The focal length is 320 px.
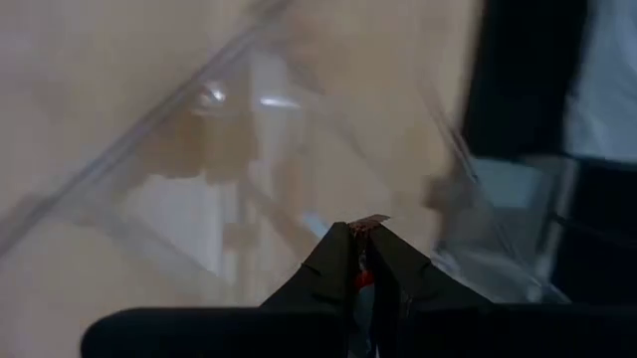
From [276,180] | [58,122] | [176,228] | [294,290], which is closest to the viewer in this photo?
[294,290]

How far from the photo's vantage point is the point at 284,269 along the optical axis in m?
0.230

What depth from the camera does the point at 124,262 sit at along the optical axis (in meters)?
0.182

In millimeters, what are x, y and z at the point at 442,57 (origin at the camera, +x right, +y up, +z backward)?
(93, 96, -246)

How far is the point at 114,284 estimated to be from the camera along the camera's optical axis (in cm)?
18.2

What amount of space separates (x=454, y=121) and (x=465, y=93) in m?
0.025

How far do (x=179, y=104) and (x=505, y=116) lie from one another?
0.273 meters

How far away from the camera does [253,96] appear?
0.191m

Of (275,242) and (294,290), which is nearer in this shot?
(294,290)

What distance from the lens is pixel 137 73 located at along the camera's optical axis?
0.534 ft

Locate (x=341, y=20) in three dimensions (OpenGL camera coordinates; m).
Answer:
(0.013, 0.103, -0.204)

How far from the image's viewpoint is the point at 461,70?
0.257 metres

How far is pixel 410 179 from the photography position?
0.859 feet

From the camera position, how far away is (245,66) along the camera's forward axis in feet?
0.606

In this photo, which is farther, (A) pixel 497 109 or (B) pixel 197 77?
(A) pixel 497 109

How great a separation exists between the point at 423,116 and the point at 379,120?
0.137 feet

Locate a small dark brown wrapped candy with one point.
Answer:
[367,224]

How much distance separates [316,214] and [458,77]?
6.26 inches
